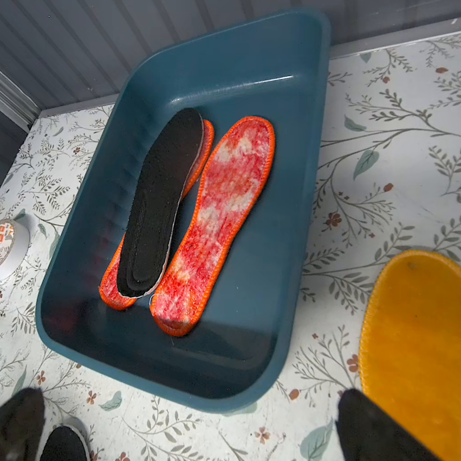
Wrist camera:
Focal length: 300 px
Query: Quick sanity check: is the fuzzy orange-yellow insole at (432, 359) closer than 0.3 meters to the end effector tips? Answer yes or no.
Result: yes
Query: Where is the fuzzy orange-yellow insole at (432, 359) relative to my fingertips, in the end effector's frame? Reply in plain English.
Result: The TCP reaches the fuzzy orange-yellow insole at (432, 359) after a tool-frame translation of 160 millimeters to the right, 73 millimeters down and 85 millimeters forward.
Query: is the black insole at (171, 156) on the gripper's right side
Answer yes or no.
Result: no
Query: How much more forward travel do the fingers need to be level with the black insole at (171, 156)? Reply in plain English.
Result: Counting only the direction the gripper points, the black insole at (171, 156) is ahead of the jaw tips by 308 millimeters.
